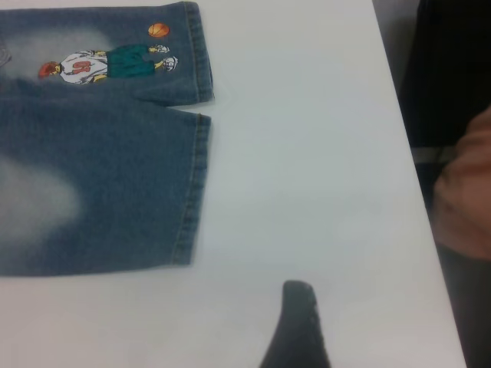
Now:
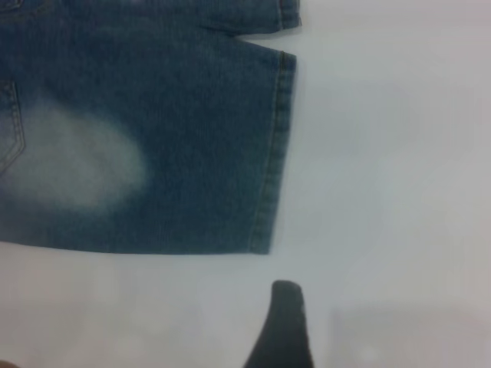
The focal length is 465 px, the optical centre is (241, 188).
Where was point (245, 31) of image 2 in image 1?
[169, 101]
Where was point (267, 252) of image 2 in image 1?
[189, 263]
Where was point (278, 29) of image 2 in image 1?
[196, 100]
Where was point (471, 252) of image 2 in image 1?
[360, 249]
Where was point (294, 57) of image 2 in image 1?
[209, 117]
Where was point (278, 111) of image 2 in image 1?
[197, 155]
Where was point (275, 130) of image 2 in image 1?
[195, 169]
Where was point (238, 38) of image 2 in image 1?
[164, 107]
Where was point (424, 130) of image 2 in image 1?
[313, 164]
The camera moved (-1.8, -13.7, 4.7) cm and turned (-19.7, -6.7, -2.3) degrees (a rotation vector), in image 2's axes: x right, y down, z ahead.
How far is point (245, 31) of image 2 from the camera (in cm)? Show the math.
Match in image 1: (169, 101)
Lens distortion: small
Corrected for the turn = (169, 101) rotated by (19.7, 6.7, 2.3) degrees = (226, -84)
Parallax in y = -84 − 31 = -115 px
Pixels from centre = -84 − 188 = -272 px
Depth = (focal length × move down − pixels from centre × move ahead) ÷ parallax = (465 × (-13.7) − (-272) × 4.7) ÷ (-115) = (-6370.5 − (-1278.4)) ÷ (-115) = -5092.1 ÷ (-115) = 44.3 cm
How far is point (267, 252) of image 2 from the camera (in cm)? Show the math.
Match in image 1: (189, 263)
Lens distortion: small
Corrected for the turn = (189, 263) rotated by (19.7, 6.7, 2.3) degrees = (244, 100)
Parallax in y = 100 − 252 = -152 px
Pixels from centre = 100 − 188 = -88 px
Depth = (focal length × move down − pixels from centre × move ahead) ÷ parallax = (465 × (-13.7) − (-88) × 4.7) ÷ (-152) = (-6370.5 − (-413.6)) ÷ (-152) = -5956.9 ÷ (-152) = 39.2 cm
